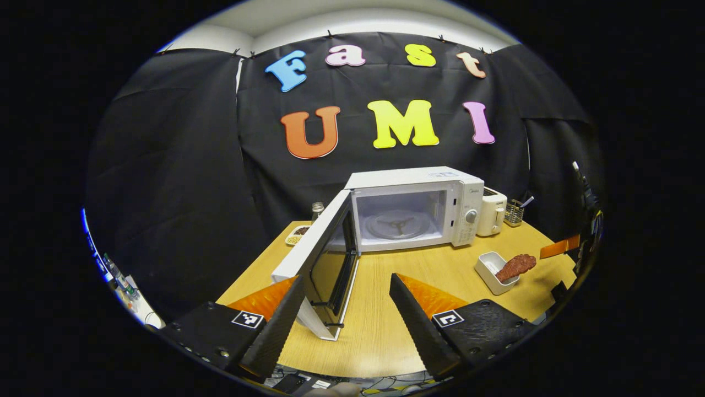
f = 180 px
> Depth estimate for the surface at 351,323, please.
0.277 m
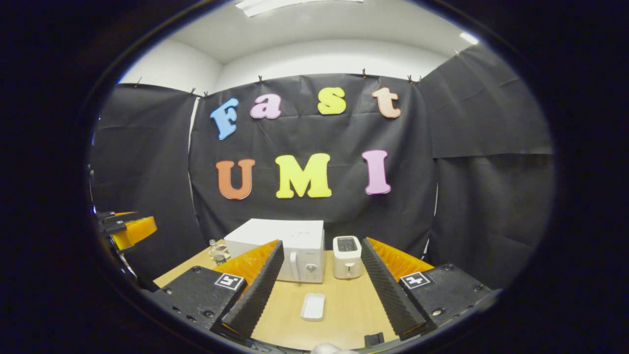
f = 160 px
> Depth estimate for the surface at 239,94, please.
1.023 m
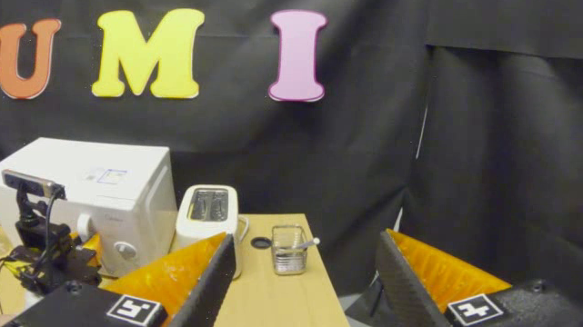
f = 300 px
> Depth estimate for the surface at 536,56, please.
0.481 m
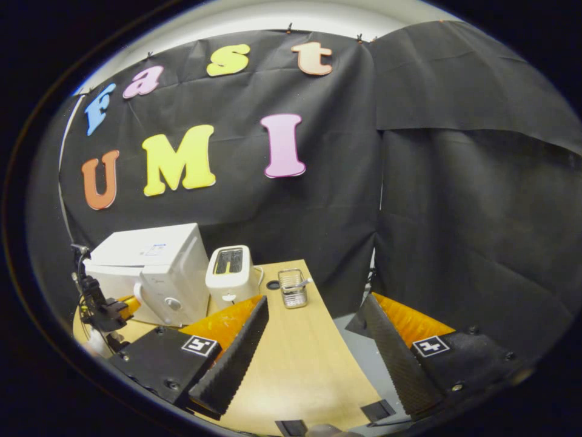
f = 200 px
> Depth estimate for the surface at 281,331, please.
0.442 m
